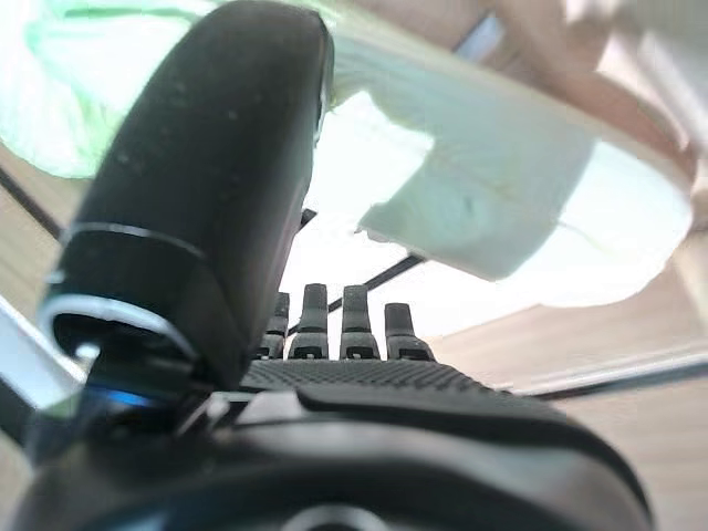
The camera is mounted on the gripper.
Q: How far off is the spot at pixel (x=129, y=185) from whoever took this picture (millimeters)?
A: 53 mm
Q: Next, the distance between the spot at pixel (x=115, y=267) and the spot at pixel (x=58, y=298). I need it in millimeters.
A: 8 mm
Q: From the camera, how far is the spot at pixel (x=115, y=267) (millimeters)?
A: 47 mm
